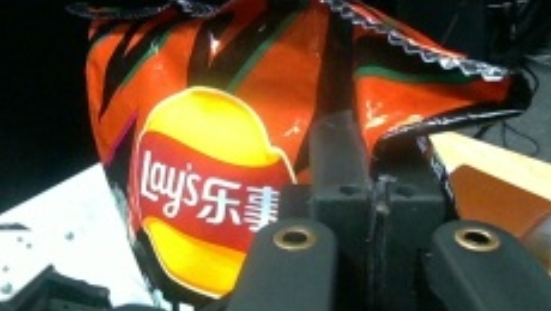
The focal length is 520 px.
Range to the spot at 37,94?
130.0 cm.

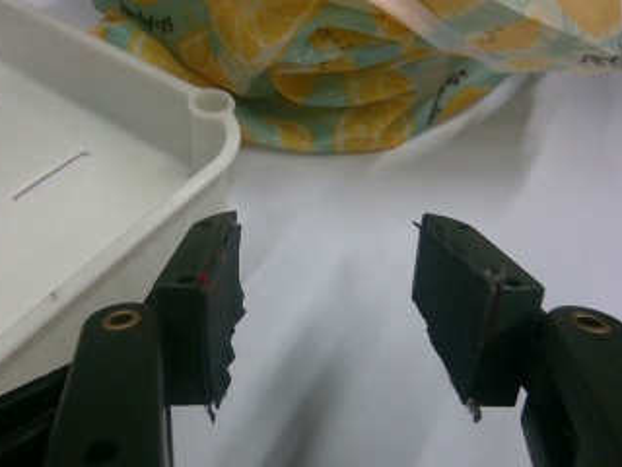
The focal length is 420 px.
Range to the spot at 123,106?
17.4 cm.

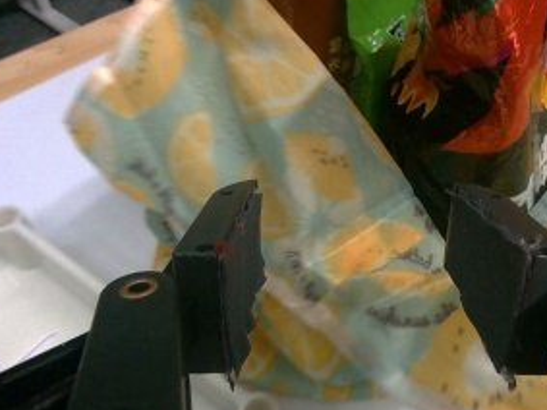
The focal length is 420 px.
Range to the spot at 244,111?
16.8 cm.

